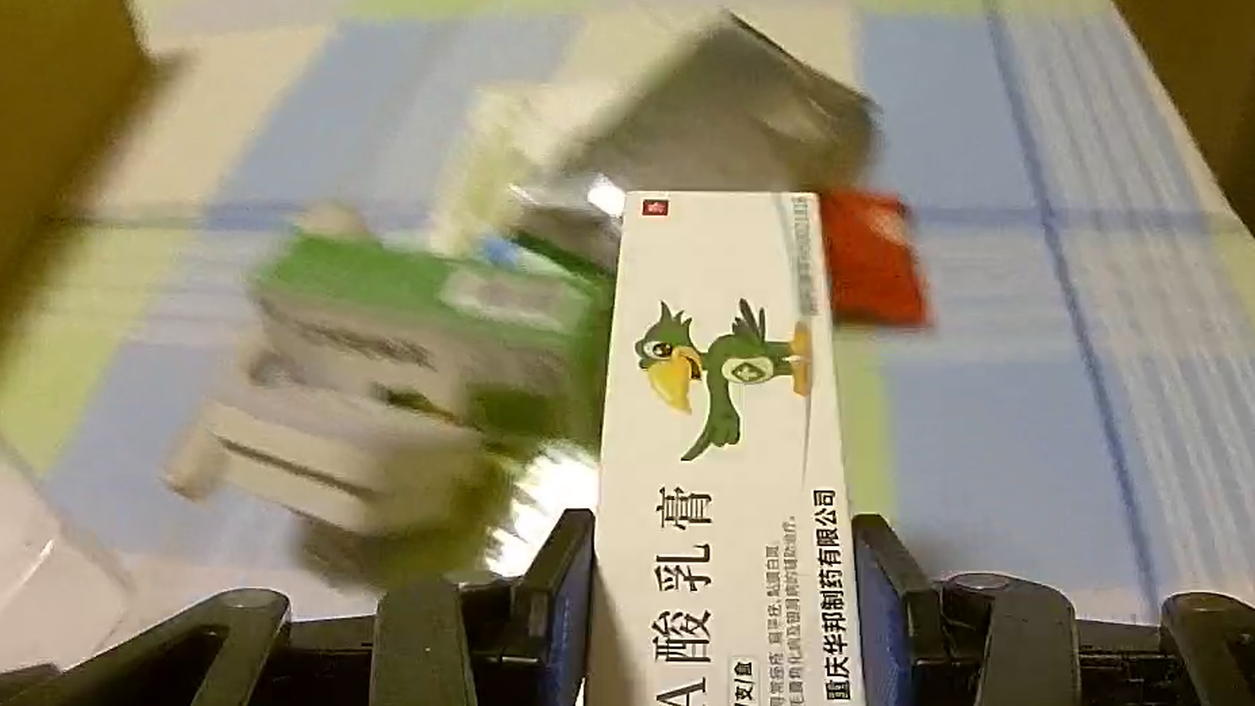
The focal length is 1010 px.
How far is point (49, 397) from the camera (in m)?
0.335
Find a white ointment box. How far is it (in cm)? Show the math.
Pixel: (719, 508)
Opposite edges: (597, 504), (849, 504)
Size in pixels = 849 − 597 = 252 px
True size ≈ 3.4 cm
Depth = focal length × true size / size in pixels = 1010 × 3.4 / 252 = 13.6 cm
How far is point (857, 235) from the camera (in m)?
0.364
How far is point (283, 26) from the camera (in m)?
0.546
